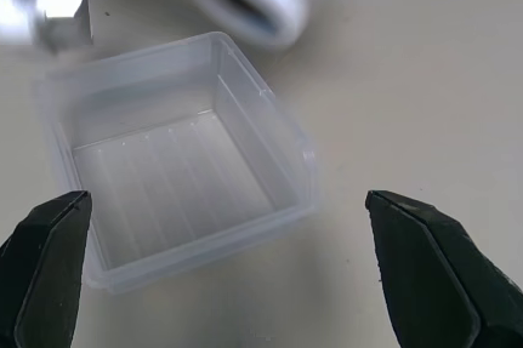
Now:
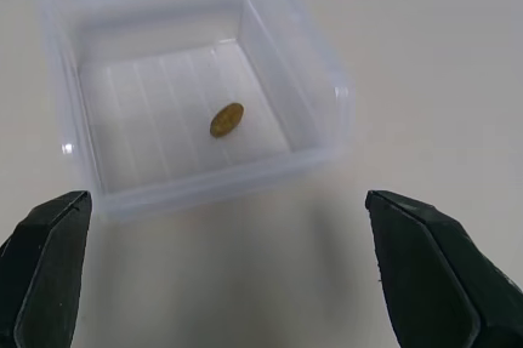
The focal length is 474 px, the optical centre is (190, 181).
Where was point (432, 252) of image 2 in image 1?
on the gripper
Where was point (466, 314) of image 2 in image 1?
on the gripper
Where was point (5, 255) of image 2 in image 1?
on the gripper
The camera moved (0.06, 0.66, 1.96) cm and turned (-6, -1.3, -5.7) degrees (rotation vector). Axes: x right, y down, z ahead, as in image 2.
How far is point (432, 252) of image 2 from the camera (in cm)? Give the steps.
In image 1: it moves with the camera, so can't triangulate
Depth by eye ≈ 8.9 cm
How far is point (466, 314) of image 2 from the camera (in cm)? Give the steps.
In image 1: it moves with the camera, so can't triangulate
Depth by eye ≈ 7.6 cm
